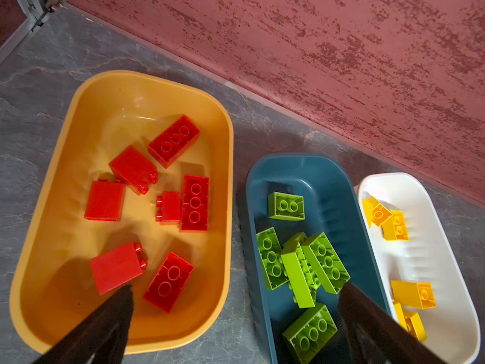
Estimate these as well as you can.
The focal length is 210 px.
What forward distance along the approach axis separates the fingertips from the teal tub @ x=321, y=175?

Close to 22.2 cm.

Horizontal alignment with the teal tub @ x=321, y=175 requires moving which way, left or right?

Right, that's it.

